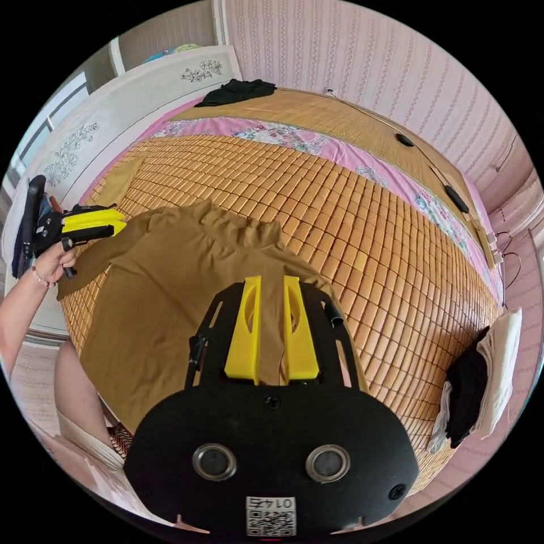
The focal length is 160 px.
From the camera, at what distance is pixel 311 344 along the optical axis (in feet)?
0.224

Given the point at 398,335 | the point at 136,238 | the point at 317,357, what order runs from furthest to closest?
the point at 136,238 → the point at 398,335 → the point at 317,357

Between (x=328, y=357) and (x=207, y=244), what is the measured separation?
269 millimetres

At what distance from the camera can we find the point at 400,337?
8.41 inches

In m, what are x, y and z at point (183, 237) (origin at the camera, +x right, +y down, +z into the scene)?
(-0.175, -0.077, 0.274)

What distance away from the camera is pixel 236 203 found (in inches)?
11.51

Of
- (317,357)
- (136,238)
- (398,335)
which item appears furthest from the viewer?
(136,238)

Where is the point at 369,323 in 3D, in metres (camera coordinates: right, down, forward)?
(0.155, 0.074, 0.224)

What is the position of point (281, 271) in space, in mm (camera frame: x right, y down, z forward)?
(12, -10, 251)

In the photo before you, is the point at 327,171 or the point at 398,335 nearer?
the point at 398,335

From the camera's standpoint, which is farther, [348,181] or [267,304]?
[348,181]

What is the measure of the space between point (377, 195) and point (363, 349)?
337mm

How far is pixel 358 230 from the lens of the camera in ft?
0.894

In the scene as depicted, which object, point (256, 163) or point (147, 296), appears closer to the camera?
point (147, 296)

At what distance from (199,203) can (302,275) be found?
25.8cm

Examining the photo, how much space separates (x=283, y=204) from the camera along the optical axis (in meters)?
0.290

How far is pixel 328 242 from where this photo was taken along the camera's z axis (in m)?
0.265

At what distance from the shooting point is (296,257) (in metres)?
0.256

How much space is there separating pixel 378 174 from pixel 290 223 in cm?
32.3

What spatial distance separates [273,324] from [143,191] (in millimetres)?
493

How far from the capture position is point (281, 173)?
12.55 inches

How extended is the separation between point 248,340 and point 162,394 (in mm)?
271

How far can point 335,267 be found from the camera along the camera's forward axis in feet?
0.827
